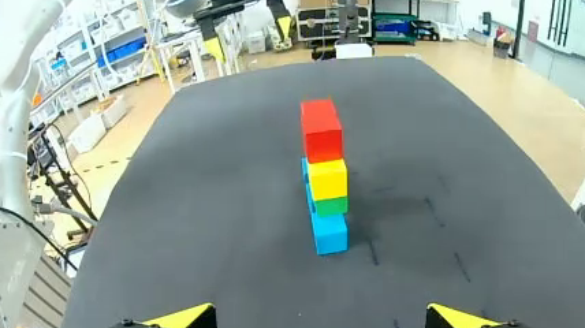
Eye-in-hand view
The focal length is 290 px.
How wide does the yellow cube at 327,175 measure? (in mm) Answer: approximately 29 mm
For my lab report, what is the width of the red cube at 320,125? (in mm) Answer: approximately 30 mm
I want to know how far the red cube at 320,125 is from the yellow cube at 327,175. (in mm) Answer: approximately 42 mm
